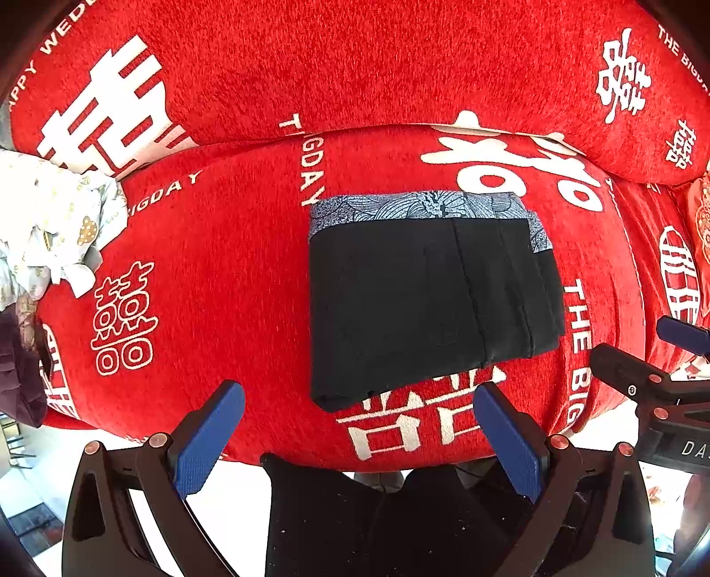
How far does the point at (422, 377) lie from the point of view of this shot? Use a full sentence. -> From the lens, the point at (422, 377) is about 25.0 cm away.
What depth does the camera see the red sofa seat at (213, 275) at? Use a full sentence. -> The camera sees the red sofa seat at (213, 275) at a depth of 35.5 cm.
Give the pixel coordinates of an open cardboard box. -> I don't see an open cardboard box.
